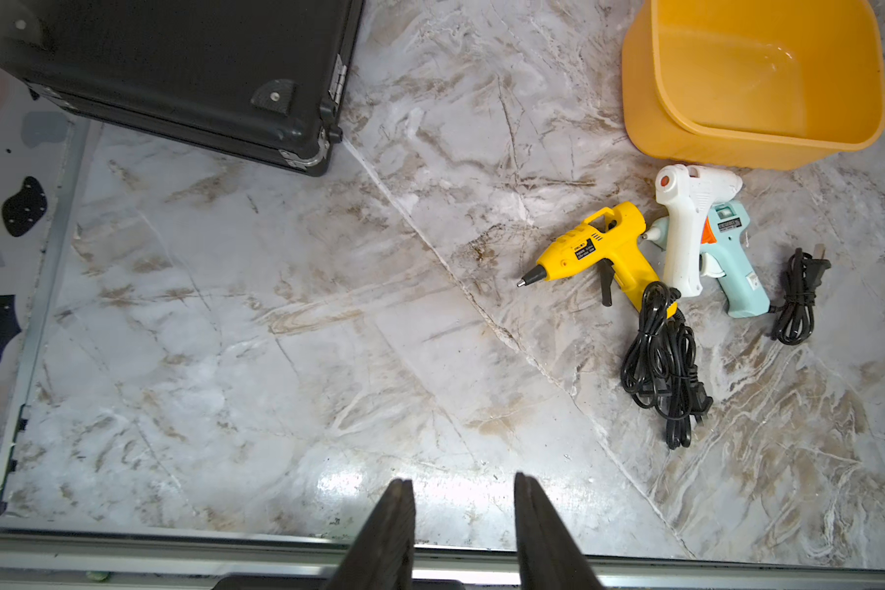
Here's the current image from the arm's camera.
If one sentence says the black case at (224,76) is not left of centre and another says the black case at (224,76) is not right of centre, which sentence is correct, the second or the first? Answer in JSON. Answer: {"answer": "the second"}
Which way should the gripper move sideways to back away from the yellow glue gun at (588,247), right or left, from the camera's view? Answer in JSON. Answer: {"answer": "left"}
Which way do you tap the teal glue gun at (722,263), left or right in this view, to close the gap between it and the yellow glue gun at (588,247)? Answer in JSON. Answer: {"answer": "left"}
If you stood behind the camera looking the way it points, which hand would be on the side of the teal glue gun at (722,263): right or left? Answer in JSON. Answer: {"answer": "right"}
